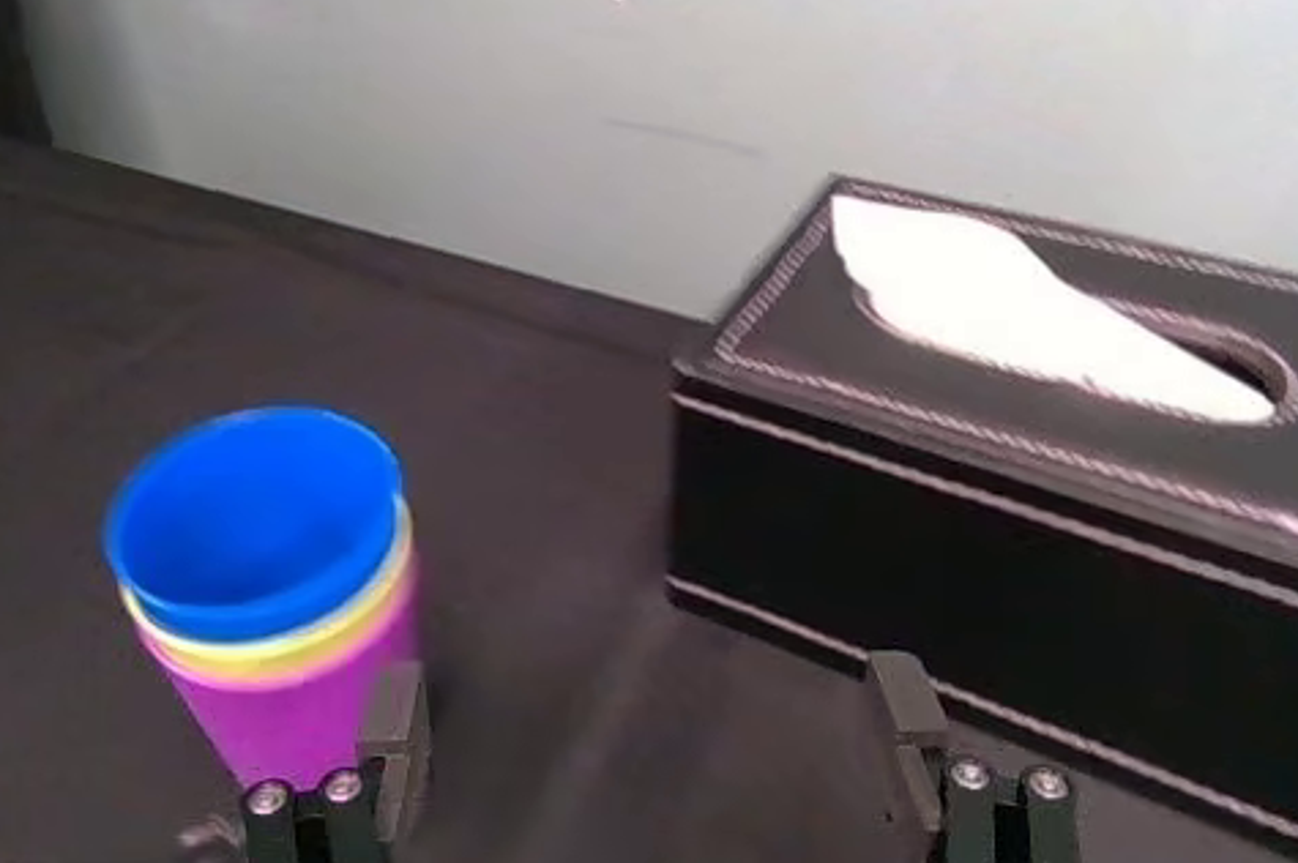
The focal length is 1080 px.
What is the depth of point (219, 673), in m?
0.22
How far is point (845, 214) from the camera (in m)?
0.31
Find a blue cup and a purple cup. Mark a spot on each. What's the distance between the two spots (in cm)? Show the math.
Blue cup: pixel (258, 517), depth ≈ 26.6 cm
Purple cup: pixel (288, 730), depth ≈ 23.6 cm
Offset in the image plane ≈ 4.5 cm
Depth offset = 26.6 − 23.6 = 3.0 cm
Total distance = √(offset in the image plane² + depth offset²) = √(4.5² + 3.0²) = 5.4 cm
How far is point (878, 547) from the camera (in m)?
0.28
